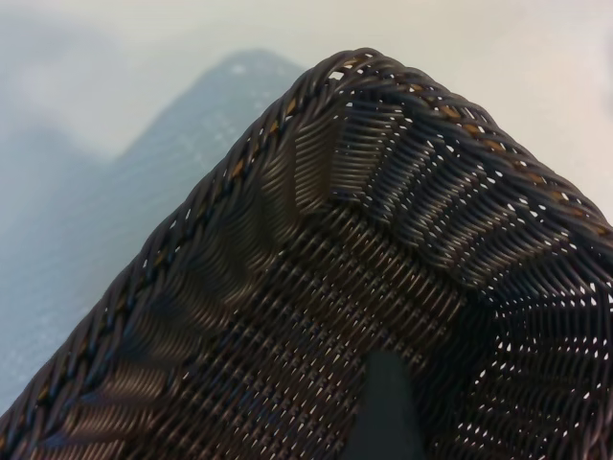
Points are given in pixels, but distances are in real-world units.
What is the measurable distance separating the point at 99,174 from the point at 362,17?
0.155 m

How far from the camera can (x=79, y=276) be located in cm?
23.5

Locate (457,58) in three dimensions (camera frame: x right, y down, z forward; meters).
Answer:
(0.077, -0.084, 0.264)

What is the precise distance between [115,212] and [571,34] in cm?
26.1

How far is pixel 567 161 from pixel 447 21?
3.93 inches

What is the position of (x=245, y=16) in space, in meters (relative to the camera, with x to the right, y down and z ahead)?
(-0.034, -0.102, 0.252)

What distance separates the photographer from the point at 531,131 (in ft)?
0.882

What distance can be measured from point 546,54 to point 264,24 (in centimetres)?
15.5

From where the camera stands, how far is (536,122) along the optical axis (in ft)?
0.885

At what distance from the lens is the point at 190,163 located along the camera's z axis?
0.803 feet

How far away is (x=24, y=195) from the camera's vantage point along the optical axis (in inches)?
9.20

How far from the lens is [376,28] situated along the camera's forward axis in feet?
0.851

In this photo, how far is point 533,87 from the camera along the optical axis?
0.271 meters

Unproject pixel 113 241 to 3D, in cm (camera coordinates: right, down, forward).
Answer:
(-9.5, 1.1, 23.8)

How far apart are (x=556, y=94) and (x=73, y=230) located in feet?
0.856

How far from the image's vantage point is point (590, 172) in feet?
0.896

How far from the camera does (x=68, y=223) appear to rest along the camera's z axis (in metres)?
0.236
